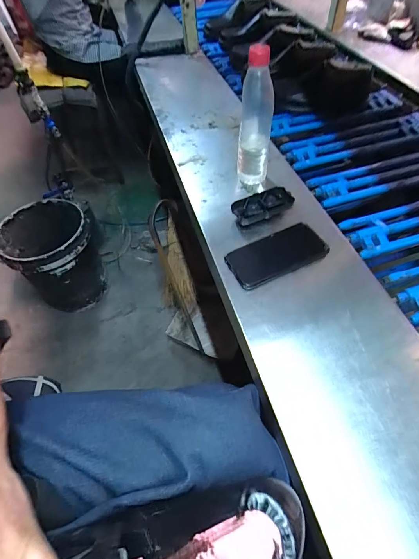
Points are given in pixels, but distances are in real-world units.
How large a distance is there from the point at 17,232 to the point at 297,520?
138.9 centimetres

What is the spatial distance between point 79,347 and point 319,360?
1068 millimetres

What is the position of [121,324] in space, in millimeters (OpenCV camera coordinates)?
(-356, 185, 1267)

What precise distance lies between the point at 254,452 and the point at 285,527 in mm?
97

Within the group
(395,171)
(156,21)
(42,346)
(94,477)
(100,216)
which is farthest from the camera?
(100,216)

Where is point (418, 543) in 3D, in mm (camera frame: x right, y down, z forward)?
(208, 261, 297)

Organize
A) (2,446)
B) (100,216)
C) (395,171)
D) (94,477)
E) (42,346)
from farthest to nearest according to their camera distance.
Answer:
1. (100,216)
2. (42,346)
3. (395,171)
4. (94,477)
5. (2,446)

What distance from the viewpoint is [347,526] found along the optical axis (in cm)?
31.5

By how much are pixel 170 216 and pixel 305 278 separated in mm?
1085

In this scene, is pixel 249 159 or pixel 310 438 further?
pixel 249 159

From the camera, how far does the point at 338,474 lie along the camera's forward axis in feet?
1.120

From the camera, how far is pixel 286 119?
0.882m

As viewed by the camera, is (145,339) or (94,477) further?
(145,339)

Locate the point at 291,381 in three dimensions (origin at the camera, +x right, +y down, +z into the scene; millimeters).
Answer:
(108, 133, 402)

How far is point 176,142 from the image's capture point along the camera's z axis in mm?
786

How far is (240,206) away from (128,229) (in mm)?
1166

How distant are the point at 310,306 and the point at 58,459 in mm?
366

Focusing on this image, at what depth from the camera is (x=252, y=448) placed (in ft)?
1.067

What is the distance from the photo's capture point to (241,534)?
23.4 cm

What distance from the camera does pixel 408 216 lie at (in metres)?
0.636

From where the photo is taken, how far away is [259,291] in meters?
0.485

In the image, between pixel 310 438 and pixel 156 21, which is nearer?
pixel 310 438

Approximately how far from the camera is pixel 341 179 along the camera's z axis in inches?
27.97
